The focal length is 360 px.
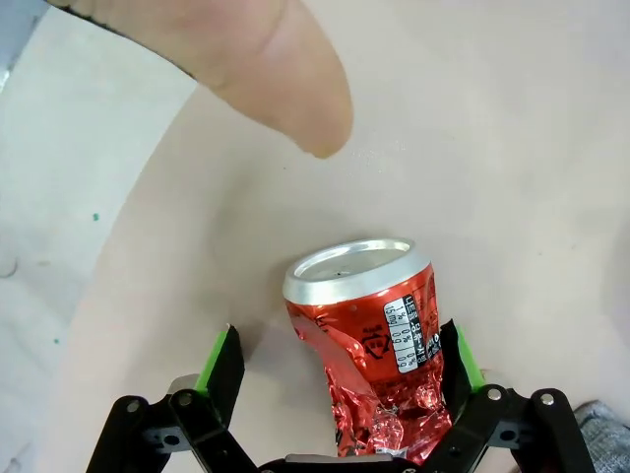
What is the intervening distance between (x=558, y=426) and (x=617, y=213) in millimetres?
144

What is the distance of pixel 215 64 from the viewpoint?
0.126 m

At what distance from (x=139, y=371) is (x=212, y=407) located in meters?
0.078

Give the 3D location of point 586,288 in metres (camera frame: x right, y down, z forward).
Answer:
(0.146, 0.025, 0.154)

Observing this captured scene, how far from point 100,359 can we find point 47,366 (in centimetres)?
142.2

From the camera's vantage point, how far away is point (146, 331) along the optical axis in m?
0.145

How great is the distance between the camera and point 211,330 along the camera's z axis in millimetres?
146

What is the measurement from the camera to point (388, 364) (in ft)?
0.321

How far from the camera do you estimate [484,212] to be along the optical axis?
0.470ft

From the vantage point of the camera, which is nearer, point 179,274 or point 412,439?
point 412,439

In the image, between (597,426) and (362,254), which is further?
(597,426)

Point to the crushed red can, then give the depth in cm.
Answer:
[369,345], 9.7 cm

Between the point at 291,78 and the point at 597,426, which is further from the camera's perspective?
the point at 597,426

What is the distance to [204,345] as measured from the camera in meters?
0.147

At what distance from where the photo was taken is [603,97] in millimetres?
136

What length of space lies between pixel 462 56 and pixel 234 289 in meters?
0.139

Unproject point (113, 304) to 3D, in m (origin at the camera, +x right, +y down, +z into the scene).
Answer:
(-0.092, 0.028, 0.142)

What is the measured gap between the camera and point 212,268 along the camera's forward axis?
0.141 m
